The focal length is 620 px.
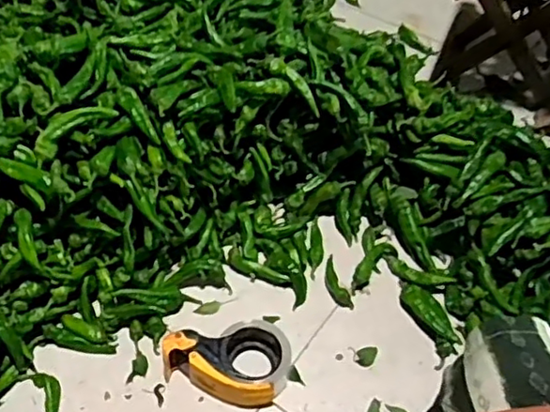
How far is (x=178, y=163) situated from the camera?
0.89 m

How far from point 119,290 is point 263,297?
21.6cm

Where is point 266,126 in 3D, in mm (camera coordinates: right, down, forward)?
(-16, -116, 944)

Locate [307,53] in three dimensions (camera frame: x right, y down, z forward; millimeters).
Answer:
(44, -219, 943)

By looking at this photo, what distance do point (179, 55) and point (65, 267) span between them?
347 mm

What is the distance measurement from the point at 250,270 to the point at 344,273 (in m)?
0.14

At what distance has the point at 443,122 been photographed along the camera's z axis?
36.15 inches

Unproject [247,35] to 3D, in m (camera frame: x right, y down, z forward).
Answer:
(-0.044, -0.248, 0.946)

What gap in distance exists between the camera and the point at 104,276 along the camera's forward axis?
2.898 feet

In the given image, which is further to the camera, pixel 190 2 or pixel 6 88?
pixel 190 2

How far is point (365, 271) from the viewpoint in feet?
3.07

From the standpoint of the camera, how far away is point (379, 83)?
3.044 ft

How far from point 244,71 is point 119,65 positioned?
0.19m

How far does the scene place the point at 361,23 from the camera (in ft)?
4.36

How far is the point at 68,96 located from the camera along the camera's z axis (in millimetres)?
867

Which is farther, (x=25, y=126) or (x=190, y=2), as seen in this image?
(x=190, y=2)

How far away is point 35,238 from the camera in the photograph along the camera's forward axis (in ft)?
2.76

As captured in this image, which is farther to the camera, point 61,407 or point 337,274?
point 337,274

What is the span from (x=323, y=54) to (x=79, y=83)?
356mm

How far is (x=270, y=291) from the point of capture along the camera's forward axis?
936 millimetres

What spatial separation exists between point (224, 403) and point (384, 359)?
23.5 centimetres
